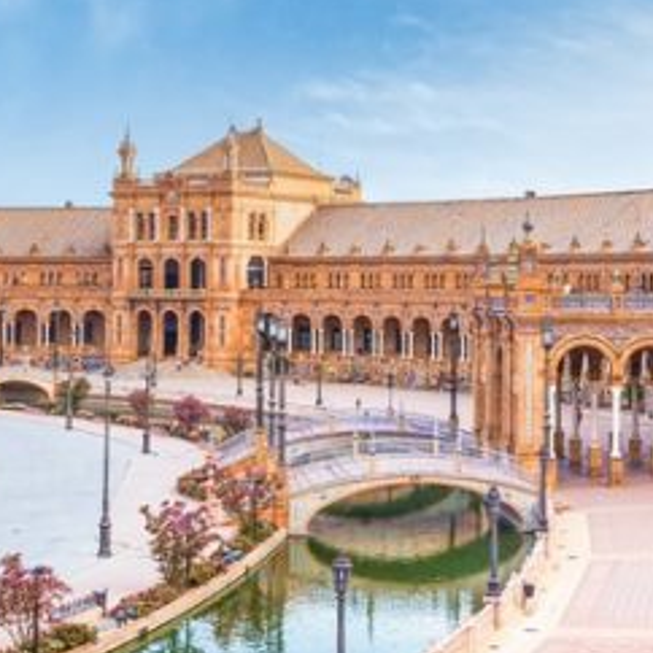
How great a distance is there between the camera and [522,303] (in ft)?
200

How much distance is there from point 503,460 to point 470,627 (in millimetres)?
25095

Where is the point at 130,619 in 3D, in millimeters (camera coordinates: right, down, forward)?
(-4682, 7064, 40105)

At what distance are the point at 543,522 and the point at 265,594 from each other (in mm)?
8221

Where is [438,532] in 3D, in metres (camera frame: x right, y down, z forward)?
(4.02, 7.36, 58.10)

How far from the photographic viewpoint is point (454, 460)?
5675 centimetres

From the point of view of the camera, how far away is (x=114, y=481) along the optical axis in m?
64.1

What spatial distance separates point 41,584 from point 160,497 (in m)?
24.5

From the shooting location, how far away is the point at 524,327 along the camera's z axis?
200 ft

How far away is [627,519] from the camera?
167 feet

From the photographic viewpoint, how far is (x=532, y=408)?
6167 centimetres

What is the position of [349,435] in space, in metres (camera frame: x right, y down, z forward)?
(1.02, 4.67, 69.94)

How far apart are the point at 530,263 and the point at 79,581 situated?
2436 cm

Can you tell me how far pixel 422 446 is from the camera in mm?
62722

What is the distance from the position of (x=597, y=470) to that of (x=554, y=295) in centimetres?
694

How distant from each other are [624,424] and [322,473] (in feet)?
82.2

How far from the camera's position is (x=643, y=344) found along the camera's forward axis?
6162cm

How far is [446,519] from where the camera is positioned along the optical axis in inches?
2401
